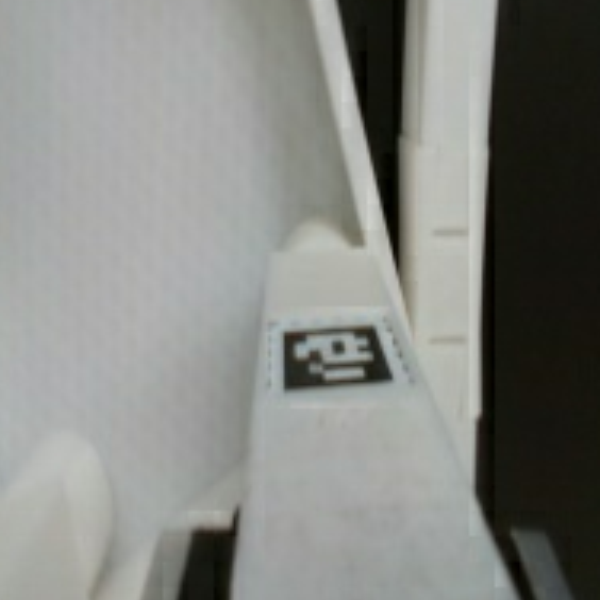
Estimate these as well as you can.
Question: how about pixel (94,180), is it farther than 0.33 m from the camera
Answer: No.

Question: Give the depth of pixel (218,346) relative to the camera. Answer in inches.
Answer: Roughly 7.2 in.

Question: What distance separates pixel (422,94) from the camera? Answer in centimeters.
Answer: Roughly 15.2 cm.

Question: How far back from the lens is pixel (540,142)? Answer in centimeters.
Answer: Roughly 18.0 cm.

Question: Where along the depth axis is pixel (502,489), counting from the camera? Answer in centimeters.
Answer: Roughly 19.8 cm.

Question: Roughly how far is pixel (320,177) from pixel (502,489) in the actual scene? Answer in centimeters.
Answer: Roughly 10.2 cm.

